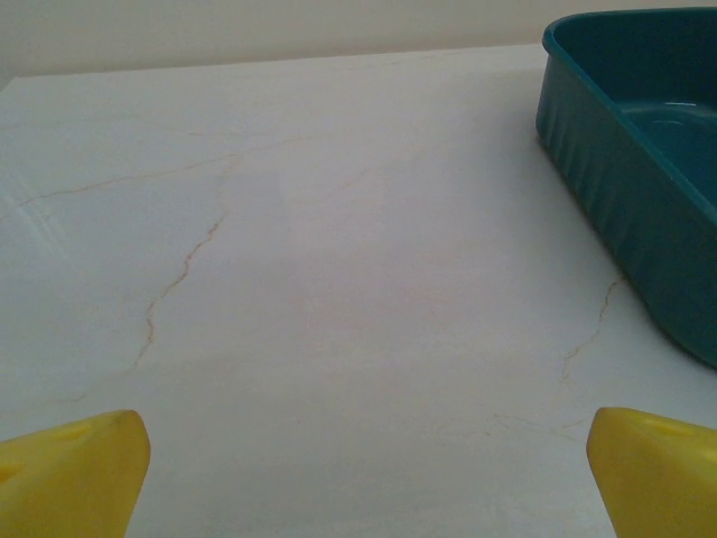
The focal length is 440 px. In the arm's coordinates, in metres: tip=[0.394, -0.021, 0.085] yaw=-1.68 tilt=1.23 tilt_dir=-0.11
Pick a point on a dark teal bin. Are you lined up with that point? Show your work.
Dark teal bin: pixel (625, 122)
Spot straight below the gripper: (368, 527)
Gap right in the image ≈ 0.114 m
Gap up in the image ≈ 0.136 m
Image right, in the arm's axes = (cos(yaw), sin(yaw)) = (cos(-1.68), sin(-1.68)) = (-0.109, -0.994)
Image up, in the arm's axes = (-sin(yaw), cos(yaw)) = (0.994, -0.109)
Move = gap right × image right + gap up × image up = 0.114 × (-0.109, -0.994) + 0.136 × (0.994, -0.109) = (0.123, -0.128) m
Goal = tip + move = (0.394, -0.021) + (0.123, -0.128) = (0.517, -0.149) m
Length of the move = √(0.123² + (-0.128)²) = 0.178 m
Lined up (within 0.02 m)? 0.178 ≥ 0.02, so no
